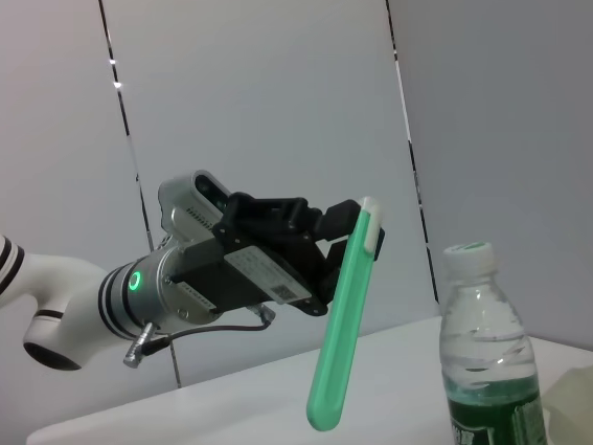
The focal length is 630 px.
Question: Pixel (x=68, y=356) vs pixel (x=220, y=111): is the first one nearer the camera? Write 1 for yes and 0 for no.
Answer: 1

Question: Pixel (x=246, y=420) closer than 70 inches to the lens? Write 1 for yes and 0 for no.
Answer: 1

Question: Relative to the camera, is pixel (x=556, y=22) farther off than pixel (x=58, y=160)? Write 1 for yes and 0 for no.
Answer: 0

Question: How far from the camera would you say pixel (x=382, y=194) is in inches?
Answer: 37.3

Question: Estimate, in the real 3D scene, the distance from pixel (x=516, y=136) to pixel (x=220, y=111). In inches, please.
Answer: 15.4

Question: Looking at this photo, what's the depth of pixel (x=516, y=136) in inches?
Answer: 29.4

